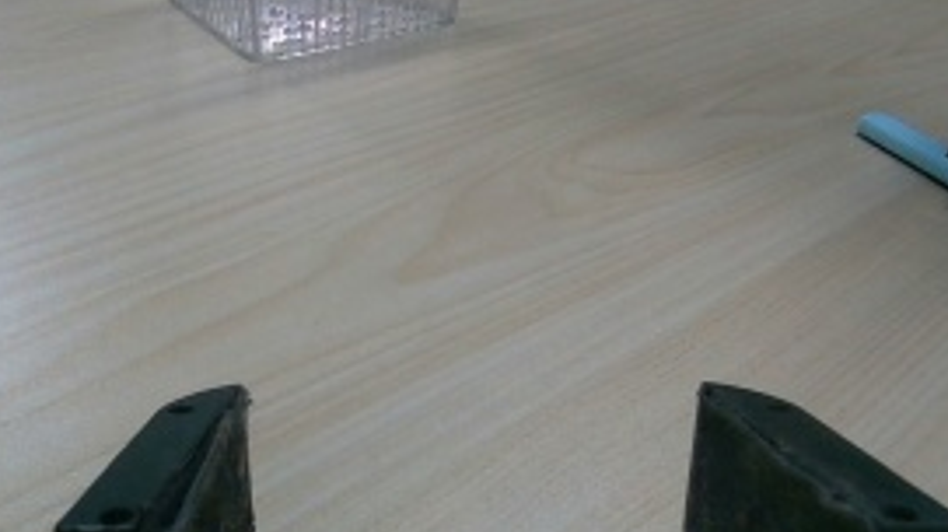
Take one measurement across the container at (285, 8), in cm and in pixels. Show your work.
True size ≈ 10.7 cm
Edges: (187, 10), (453, 10)
Size in pixels = 453 − 187 = 266 px
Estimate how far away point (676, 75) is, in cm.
30.4
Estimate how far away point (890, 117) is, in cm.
27.2
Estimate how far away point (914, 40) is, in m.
0.358
